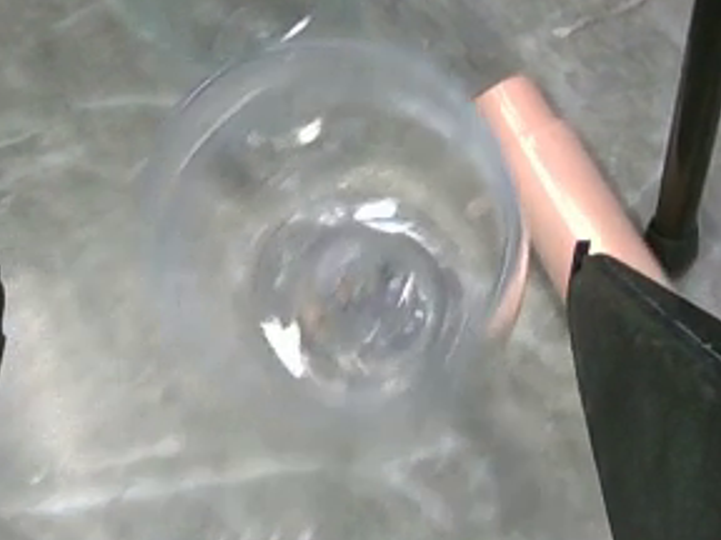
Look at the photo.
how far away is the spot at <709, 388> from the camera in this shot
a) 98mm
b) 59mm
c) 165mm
a
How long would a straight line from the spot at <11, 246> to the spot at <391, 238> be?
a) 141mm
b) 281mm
a
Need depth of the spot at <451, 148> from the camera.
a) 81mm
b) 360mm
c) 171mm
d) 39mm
b
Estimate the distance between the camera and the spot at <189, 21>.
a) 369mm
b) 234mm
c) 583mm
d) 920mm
a
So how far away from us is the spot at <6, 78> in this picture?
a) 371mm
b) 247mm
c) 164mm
a
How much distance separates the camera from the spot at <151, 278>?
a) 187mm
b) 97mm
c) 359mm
c
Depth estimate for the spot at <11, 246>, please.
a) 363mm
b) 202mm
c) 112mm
a
